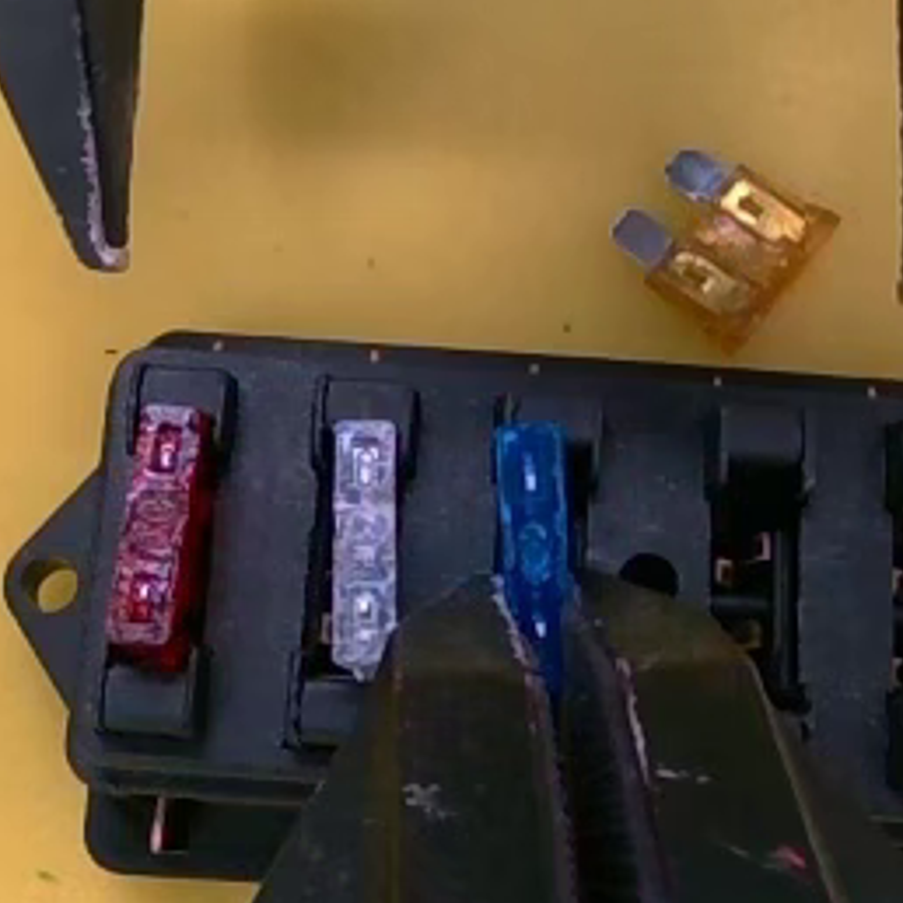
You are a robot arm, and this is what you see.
Question: Moving sideways, through which edge could the red fuse at pixel (176, 477) leave the frame only after the longer trip: left or right?
Answer: Right.

Question: To approach the blue fuse at pixel (526, 449) from the side away from the red fuse at pixel (176, 477), do I come in from the right or left, in the camera view?
Answer: Right.

